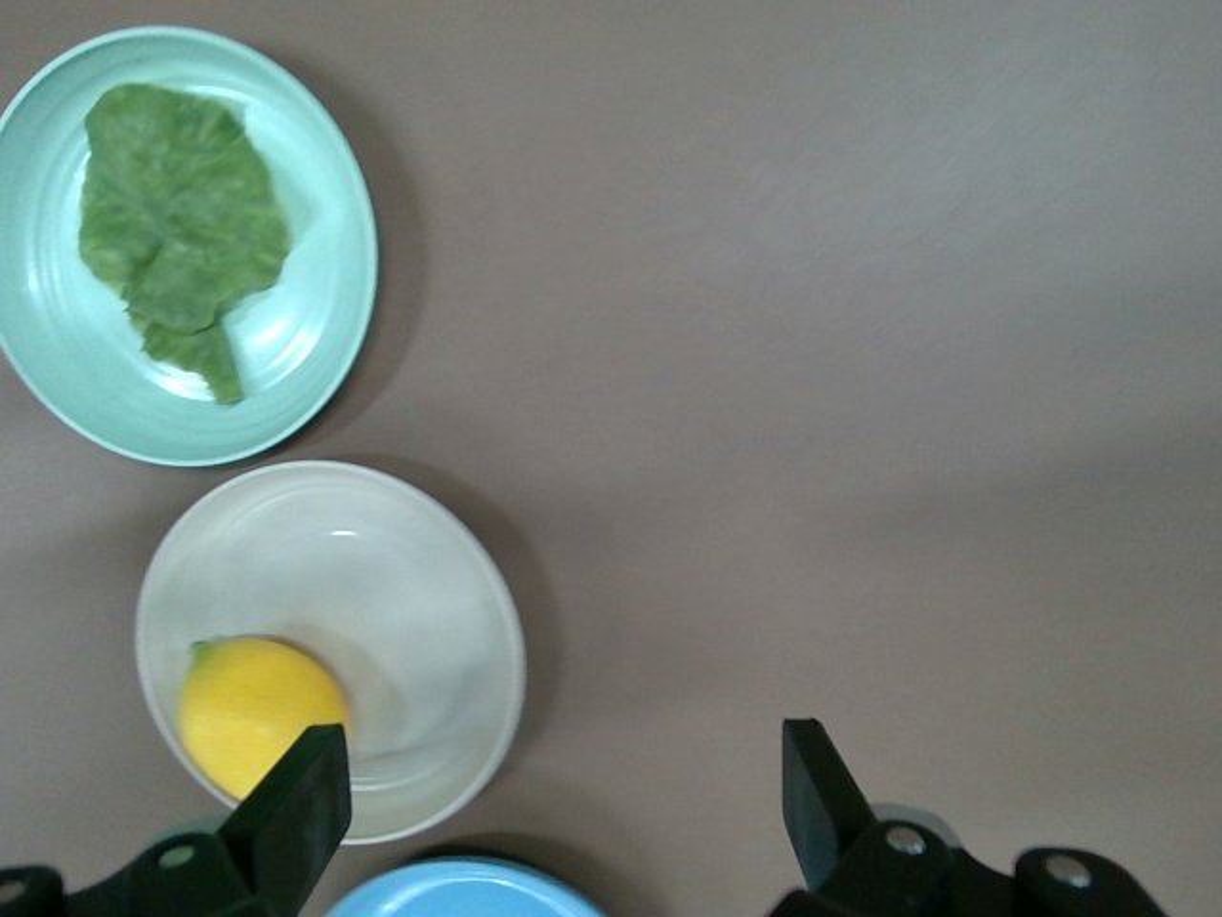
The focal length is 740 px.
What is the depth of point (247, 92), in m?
0.35
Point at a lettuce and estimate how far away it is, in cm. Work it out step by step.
Position in the image: (184, 228)
Endpoints: (176, 364), (193, 94)
Size in the image = √((193 - 176)² + (364 - 94)²) = 271 px
Real size ≈ 12.9 cm
Depth = focal length · real size / size in the image = 740 · 12.9 / 271 = 35.2 cm
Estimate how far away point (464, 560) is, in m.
0.36
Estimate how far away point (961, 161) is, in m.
0.33
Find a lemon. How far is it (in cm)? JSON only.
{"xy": [252, 688], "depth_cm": 33.9}
